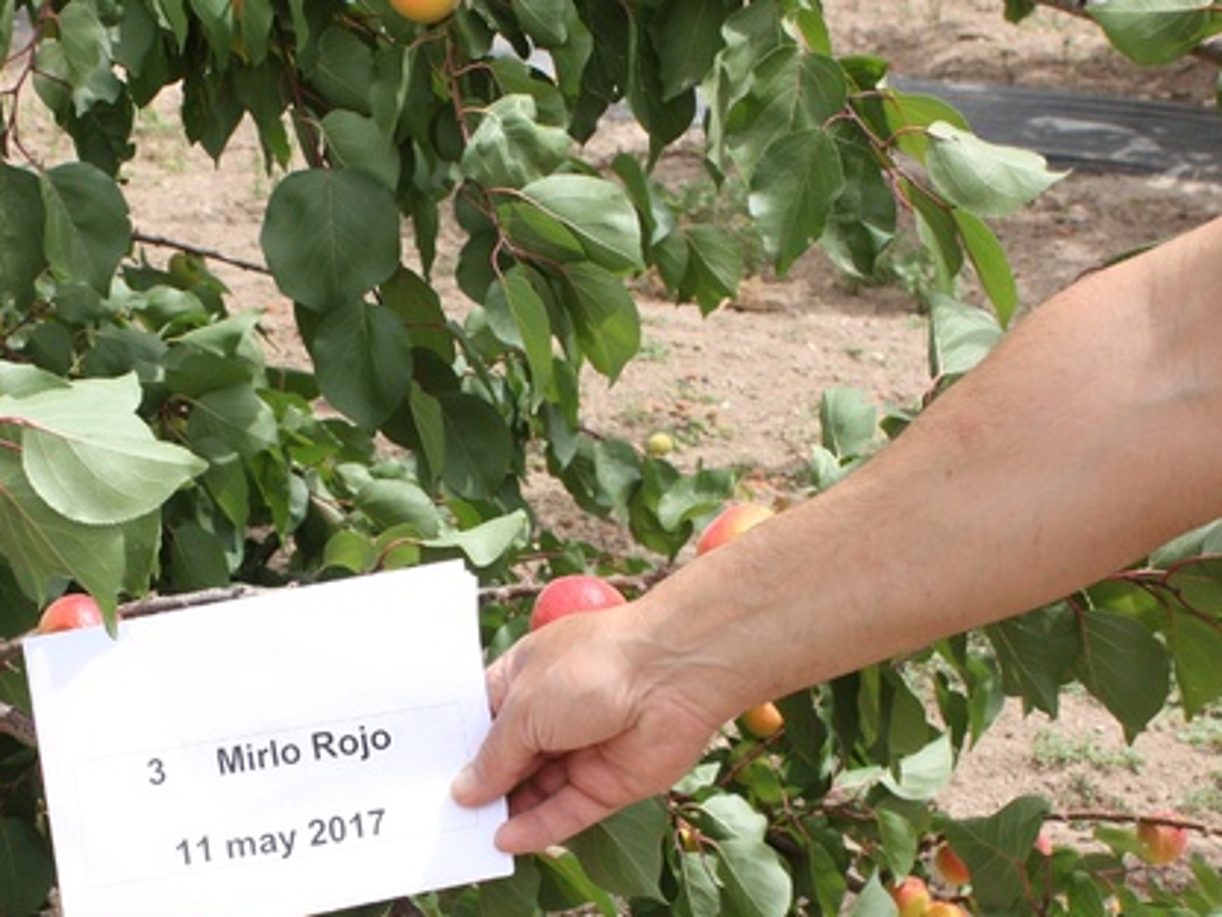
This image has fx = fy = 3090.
> Looking at this picture, how long is the white paper card at 262,759? Use metres. Number only.
0.21
> please estimate depth for the white paper card at 262,759
Use metres. Number only.
1.45
